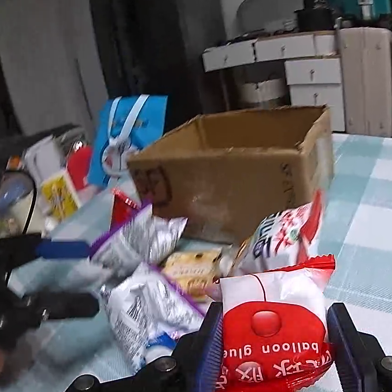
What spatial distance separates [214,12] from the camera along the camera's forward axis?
254.7 centimetres

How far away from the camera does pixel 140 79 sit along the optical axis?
2.731 metres

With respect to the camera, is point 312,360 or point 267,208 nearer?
point 312,360

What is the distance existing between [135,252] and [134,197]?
0.895ft

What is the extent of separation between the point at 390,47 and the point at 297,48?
24.15 inches

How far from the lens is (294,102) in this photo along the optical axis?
189.8cm

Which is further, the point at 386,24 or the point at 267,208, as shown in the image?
the point at 386,24

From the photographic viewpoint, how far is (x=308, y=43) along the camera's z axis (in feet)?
5.231

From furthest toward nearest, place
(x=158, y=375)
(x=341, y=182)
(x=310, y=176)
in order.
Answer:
1. (x=341, y=182)
2. (x=310, y=176)
3. (x=158, y=375)

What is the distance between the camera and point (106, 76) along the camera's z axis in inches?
114.68

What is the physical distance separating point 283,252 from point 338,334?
110 mm

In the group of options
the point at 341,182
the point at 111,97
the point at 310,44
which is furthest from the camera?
the point at 111,97

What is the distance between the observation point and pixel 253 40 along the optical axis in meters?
1.822

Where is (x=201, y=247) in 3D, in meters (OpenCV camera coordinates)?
(0.006, 0.060, 0.328)

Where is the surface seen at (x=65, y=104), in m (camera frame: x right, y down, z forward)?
(-1.841, -1.270, 3.440)

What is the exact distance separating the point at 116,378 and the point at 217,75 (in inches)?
97.72

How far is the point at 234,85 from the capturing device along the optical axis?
2.264m

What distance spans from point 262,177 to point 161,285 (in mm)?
125

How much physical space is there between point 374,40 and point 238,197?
1.709 metres

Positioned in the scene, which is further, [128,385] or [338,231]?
[338,231]

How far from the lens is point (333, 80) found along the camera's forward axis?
5.253ft

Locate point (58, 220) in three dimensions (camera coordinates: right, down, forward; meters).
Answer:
(-0.397, 0.052, 0.738)

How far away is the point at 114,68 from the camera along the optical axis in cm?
278.6
